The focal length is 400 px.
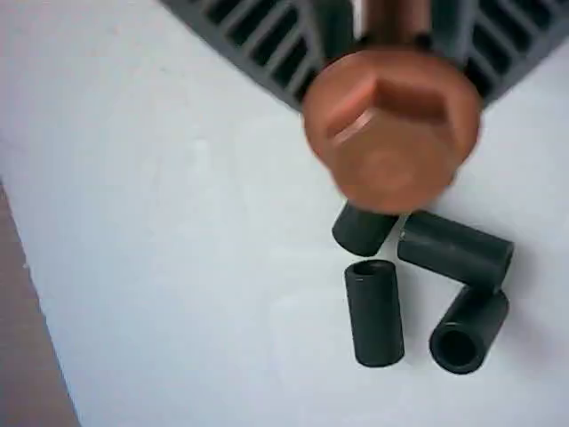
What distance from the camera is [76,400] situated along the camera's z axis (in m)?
0.208

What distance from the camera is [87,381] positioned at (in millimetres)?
211

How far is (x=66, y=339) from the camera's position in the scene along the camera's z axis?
213mm

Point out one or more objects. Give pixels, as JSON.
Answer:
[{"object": "copper-coloured metal hex-head bolt", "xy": [391, 134]}]
